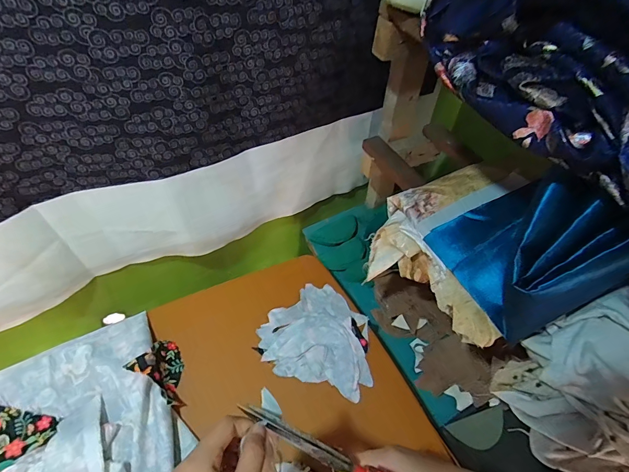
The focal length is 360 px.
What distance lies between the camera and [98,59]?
0.471 meters

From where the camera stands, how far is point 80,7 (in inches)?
16.76

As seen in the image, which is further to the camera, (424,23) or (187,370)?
(187,370)

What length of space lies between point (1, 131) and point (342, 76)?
1.842 feet

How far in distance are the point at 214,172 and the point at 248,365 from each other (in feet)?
1.206

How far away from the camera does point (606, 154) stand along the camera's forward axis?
306 mm

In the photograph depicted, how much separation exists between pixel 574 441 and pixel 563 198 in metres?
0.272

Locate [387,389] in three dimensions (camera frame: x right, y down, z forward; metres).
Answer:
(0.117, 0.247, 0.578)

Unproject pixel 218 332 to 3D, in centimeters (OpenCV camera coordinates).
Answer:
(-17.0, 17.1, 63.4)

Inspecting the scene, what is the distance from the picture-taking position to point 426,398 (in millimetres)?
660

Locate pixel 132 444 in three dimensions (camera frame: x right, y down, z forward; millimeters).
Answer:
(-249, 286, 492)

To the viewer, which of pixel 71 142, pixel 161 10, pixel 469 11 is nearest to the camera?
pixel 469 11

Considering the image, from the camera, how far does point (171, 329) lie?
62.7 cm

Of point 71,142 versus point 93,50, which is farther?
point 71,142

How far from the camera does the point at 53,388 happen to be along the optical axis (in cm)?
54.8

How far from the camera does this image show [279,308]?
0.639 m

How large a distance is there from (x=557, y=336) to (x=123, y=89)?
0.653 meters

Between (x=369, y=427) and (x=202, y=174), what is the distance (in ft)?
1.754

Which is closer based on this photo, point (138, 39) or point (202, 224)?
point (138, 39)

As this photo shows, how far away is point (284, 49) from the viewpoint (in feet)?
1.931

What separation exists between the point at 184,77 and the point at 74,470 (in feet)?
1.834

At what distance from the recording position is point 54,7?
1.362ft

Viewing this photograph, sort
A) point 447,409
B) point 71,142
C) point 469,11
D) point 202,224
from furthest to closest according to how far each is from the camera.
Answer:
1. point 202,224
2. point 447,409
3. point 71,142
4. point 469,11
